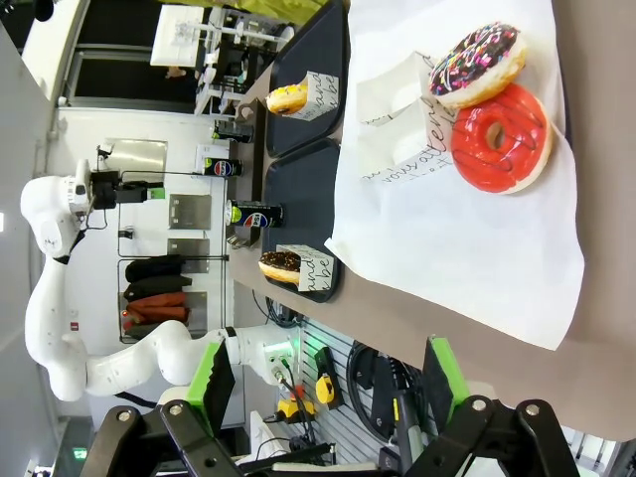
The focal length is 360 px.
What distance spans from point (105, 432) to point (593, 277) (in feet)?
0.98

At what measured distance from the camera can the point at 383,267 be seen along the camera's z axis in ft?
1.31

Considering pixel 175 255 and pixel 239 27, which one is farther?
pixel 175 255

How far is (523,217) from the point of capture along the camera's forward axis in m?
0.26

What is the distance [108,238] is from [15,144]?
1.39 meters

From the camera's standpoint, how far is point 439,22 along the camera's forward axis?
319 mm

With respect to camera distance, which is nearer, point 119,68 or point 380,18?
point 380,18

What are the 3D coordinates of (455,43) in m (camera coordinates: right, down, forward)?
(0.137, -0.202, 0.303)

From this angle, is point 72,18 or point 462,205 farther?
point 72,18

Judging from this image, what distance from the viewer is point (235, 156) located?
1113 millimetres

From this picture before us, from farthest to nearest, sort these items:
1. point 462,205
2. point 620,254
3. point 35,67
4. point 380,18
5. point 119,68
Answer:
point 119,68
point 35,67
point 380,18
point 462,205
point 620,254

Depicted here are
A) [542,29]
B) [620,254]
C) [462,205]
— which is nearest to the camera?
[620,254]

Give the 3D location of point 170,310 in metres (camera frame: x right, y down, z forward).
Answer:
(-1.503, 0.658, 3.402)

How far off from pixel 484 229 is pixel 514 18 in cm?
19.9

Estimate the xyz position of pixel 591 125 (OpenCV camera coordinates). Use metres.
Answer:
(0.209, -0.092, 0.208)

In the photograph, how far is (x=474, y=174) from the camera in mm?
273

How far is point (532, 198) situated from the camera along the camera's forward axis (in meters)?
0.25

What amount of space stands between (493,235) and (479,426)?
0.773 ft

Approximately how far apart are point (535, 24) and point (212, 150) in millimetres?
3684

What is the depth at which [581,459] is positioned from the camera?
0.982 feet

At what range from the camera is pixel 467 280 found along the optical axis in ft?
1.00

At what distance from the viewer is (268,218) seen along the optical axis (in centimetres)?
73.4

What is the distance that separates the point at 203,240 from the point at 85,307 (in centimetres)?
146.0
